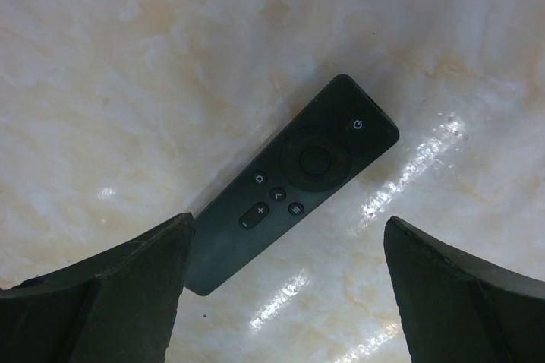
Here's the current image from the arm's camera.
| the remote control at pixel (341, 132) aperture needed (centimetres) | 3.7 |
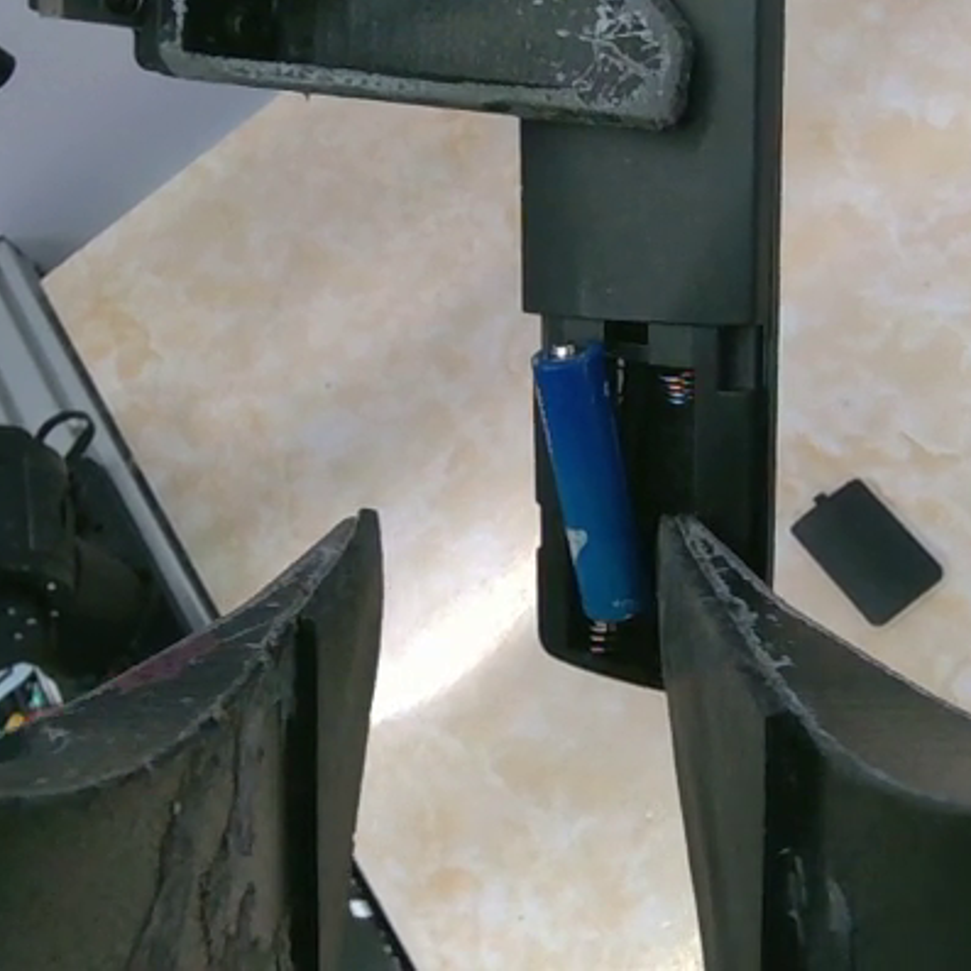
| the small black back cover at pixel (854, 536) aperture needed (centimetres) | 3.7 |
